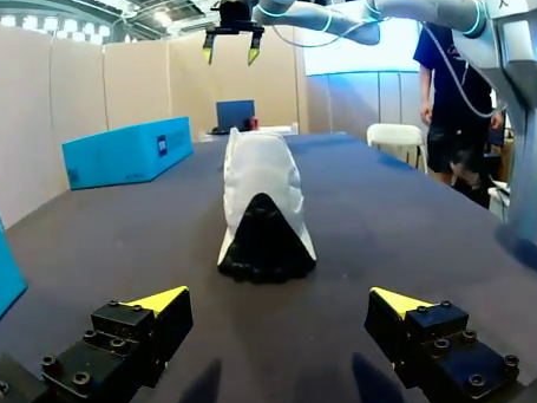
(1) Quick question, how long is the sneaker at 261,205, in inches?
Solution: Roughly 5.0 inches at its longest.
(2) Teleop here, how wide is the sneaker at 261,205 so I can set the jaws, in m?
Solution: The sneaker at 261,205: about 0.067 meters.
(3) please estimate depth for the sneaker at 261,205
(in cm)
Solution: Maybe 18.4 centimeters.
